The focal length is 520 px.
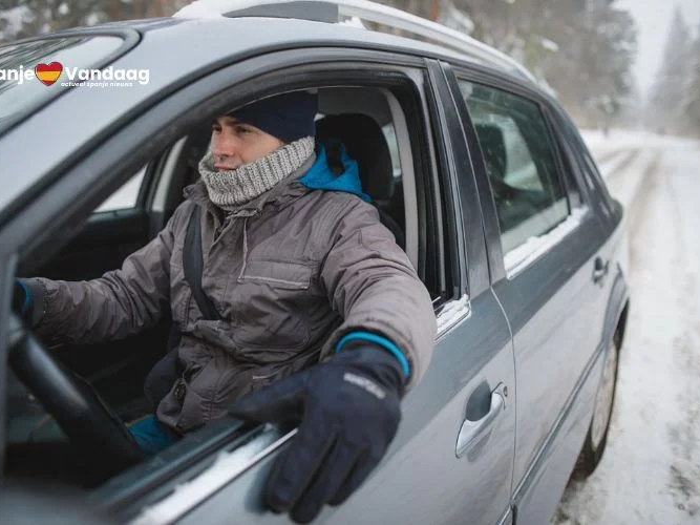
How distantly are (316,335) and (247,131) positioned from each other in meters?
0.61

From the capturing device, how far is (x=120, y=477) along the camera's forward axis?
2.72ft

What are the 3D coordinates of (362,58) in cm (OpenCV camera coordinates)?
(3, -49, 126)

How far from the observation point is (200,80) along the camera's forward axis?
0.91 m

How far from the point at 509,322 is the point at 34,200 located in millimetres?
1251

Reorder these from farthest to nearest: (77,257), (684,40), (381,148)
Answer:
(684,40), (77,257), (381,148)

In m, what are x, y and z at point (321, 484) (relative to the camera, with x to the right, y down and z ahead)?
(-0.05, 0.37, 0.88)

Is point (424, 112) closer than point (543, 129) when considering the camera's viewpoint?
Yes

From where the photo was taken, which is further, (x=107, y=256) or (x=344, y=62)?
(x=107, y=256)

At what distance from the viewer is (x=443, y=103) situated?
153cm

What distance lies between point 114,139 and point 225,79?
247mm

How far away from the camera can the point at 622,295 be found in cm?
281

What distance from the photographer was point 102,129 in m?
0.78

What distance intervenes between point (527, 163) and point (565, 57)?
3967 centimetres

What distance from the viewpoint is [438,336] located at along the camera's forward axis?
1.33m

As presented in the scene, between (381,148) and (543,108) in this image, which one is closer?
(381,148)

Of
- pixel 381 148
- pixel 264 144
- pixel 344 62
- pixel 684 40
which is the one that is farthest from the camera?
pixel 684 40

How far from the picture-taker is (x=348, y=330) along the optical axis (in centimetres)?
107

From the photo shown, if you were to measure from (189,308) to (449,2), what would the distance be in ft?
49.6

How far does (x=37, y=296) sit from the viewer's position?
150cm

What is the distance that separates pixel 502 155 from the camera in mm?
2186

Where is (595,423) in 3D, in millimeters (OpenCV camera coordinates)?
(1150, 756, 2509)

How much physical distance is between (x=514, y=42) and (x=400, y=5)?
337 inches
